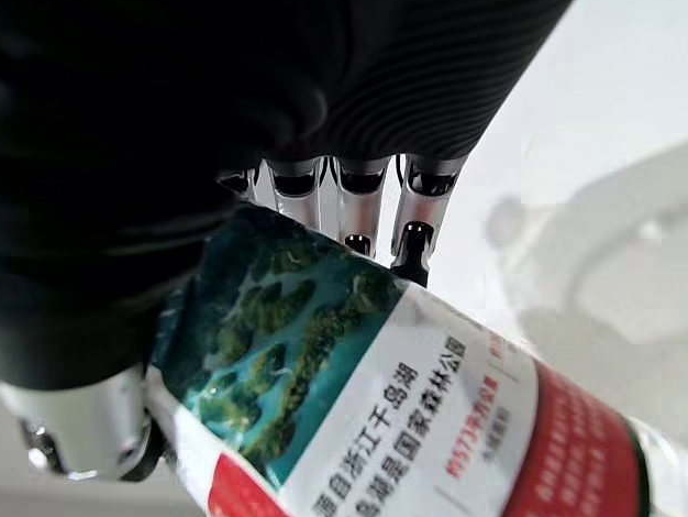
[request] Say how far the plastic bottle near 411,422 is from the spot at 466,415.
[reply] Roughly 0.011 m.
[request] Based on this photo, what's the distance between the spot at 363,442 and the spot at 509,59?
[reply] Roughly 0.073 m.
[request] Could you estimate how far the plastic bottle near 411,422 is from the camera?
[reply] Roughly 0.063 m.
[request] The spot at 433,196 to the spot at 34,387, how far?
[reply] Roughly 0.121 m.
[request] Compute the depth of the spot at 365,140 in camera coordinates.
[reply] Roughly 0.077 m.
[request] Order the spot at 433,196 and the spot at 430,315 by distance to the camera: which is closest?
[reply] The spot at 430,315.
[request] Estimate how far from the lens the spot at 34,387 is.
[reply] Roughly 0.058 m.
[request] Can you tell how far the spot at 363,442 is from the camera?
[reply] Roughly 0.061 m.
